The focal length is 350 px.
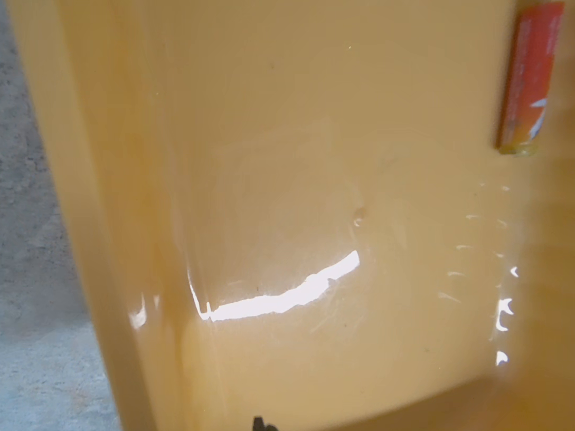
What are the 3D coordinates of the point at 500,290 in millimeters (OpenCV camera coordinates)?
(83, 29, 163)

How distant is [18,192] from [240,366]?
9.4cm

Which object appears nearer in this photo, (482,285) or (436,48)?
(436,48)

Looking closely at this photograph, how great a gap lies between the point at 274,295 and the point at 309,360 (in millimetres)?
31

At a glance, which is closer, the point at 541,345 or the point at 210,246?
the point at 210,246

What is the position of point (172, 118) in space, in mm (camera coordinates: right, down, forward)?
(-34, -27, 101)

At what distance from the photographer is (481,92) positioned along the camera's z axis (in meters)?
0.137

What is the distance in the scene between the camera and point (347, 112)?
0.121 metres

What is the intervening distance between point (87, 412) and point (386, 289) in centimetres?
11.9

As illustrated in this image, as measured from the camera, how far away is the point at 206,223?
11.2cm

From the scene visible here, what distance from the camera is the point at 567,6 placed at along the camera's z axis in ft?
0.456

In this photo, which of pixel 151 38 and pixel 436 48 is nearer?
pixel 151 38

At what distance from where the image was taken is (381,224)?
0.136m

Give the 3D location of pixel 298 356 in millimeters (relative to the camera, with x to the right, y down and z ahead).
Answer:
(3, 51, 137)

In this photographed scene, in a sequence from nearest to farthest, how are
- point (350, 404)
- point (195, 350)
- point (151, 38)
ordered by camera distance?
point (151, 38) < point (195, 350) < point (350, 404)

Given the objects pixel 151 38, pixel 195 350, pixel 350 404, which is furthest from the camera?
pixel 350 404

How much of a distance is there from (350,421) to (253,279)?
76 mm

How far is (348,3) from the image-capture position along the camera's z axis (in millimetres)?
113

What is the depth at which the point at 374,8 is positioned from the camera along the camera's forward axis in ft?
0.380

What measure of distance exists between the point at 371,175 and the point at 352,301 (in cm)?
4.4

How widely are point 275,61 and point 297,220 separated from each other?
4.7cm

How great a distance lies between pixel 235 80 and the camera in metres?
0.105

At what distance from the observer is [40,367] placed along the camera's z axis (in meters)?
0.105
